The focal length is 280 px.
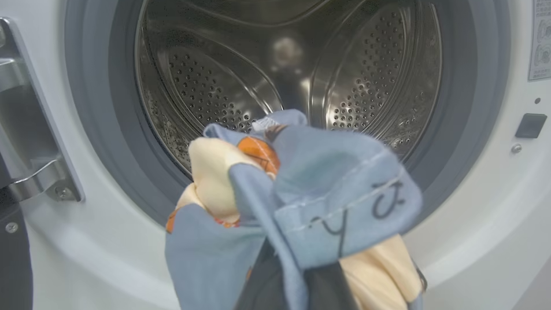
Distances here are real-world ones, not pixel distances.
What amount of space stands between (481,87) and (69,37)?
28.1 cm

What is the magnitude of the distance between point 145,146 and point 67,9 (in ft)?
0.352

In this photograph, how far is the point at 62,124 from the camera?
0.210 metres

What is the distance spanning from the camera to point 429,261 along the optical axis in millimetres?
281

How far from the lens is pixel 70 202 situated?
0.243 metres

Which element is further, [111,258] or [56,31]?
[111,258]

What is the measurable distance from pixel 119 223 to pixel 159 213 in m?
0.038

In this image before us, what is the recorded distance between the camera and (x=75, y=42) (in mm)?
184

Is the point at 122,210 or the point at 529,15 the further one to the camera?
the point at 122,210

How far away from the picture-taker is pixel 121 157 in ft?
0.733

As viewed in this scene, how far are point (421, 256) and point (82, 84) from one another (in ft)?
1.087

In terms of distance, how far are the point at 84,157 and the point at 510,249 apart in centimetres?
39.3

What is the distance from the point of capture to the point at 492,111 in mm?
205

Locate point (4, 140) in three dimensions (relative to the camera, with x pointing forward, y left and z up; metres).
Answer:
(0.192, 0.173, 0.009)

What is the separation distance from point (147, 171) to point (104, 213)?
0.182 feet

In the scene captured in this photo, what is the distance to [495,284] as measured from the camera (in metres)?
0.281

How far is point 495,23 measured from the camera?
175mm

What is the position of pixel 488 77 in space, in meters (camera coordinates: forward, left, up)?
(0.192, -0.157, 0.058)

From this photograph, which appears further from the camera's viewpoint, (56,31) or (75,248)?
(75,248)

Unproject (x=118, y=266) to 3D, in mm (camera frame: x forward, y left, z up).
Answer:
(272, 146, -105)

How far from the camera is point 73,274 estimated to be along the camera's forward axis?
261 mm
